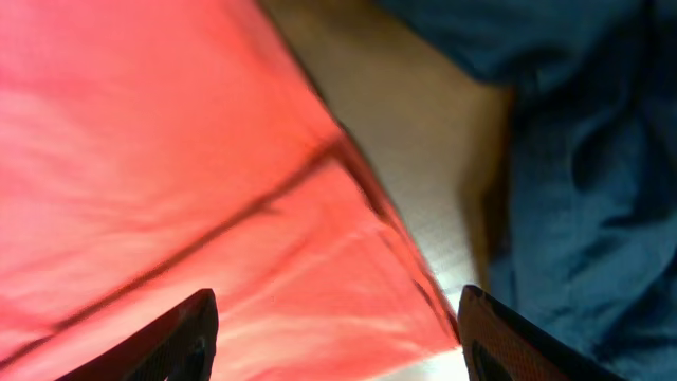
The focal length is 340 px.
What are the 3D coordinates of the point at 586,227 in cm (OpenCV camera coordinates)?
(10.2, 1.5, 13.9)

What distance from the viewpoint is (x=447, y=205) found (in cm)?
18.7

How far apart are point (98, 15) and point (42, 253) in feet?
0.500

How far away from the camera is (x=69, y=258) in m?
0.217

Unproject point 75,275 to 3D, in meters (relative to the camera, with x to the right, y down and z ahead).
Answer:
(-0.168, 0.056, 0.220)

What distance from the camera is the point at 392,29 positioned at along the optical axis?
0.164 m

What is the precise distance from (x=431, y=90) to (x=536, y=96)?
0.155 ft

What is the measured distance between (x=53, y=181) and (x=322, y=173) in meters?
0.160

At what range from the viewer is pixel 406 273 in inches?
7.92

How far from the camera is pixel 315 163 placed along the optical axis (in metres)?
0.186

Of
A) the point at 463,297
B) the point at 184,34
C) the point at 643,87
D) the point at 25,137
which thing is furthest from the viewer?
the point at 25,137

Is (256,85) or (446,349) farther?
(446,349)

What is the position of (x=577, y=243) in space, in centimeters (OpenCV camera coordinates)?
(10.1, 2.3, 14.2)

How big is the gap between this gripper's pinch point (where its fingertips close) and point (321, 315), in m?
0.128

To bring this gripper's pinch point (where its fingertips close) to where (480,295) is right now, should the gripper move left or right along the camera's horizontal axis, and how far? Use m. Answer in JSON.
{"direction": "right", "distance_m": 0.036}

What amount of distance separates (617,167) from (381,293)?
13.2 cm

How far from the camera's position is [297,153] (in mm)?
185

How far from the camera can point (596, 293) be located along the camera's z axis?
0.526 feet

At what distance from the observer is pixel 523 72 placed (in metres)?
0.155

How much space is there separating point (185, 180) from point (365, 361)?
0.159 meters

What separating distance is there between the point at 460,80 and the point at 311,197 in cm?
9.8

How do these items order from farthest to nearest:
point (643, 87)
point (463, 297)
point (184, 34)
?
point (184, 34) > point (643, 87) > point (463, 297)

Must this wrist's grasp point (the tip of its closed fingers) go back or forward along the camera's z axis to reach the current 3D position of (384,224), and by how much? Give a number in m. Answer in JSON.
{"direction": "forward", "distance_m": 0.099}

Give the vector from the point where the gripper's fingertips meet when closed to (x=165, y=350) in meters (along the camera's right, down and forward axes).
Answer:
(-0.033, -0.003, -0.027)

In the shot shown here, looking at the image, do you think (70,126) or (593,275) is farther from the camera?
(70,126)

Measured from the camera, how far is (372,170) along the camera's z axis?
0.608 ft
